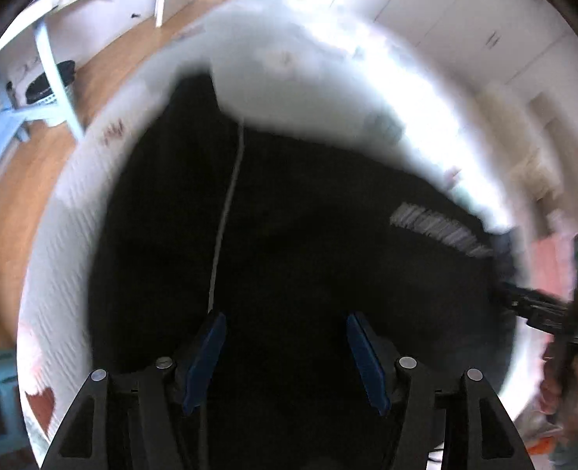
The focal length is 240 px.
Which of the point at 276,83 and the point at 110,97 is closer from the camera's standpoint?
the point at 110,97

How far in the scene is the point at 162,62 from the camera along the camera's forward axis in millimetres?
290

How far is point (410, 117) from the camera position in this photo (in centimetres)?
48.8

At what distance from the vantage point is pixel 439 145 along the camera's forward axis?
0.499 metres

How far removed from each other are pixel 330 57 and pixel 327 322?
0.582 meters

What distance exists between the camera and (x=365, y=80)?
0.472 m

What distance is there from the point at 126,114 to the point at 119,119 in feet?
0.035

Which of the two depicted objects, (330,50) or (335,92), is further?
(330,50)

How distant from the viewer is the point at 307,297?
0.146 metres

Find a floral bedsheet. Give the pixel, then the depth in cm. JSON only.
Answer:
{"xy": [286, 75], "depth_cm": 36.2}

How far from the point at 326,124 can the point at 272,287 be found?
0.943 feet

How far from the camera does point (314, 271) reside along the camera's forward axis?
0.508 ft

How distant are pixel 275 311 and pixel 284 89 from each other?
34.7 centimetres

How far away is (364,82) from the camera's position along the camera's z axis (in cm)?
46.7

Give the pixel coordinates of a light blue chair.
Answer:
(0,136)

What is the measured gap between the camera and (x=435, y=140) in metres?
0.500

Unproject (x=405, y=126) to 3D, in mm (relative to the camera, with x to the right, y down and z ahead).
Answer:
(253, -241, 451)

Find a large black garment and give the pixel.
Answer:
[294,239]

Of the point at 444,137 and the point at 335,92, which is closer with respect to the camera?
the point at 335,92

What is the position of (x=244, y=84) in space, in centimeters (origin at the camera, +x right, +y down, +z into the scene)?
(-6.7, -23.2, 31.8)
